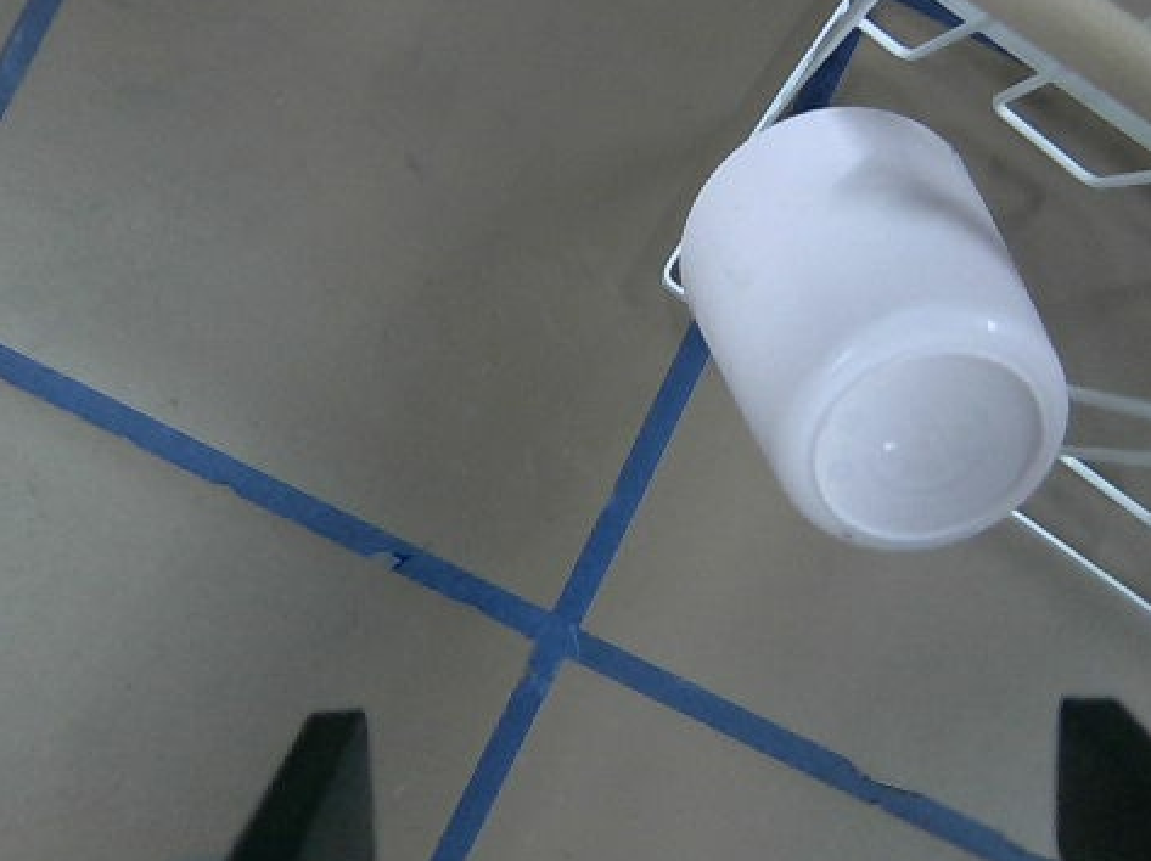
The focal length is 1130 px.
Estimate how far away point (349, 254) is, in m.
0.367
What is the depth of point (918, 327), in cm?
20.8
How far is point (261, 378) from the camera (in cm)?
36.4
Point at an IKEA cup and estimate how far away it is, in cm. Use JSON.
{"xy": [869, 322], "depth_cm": 21.2}
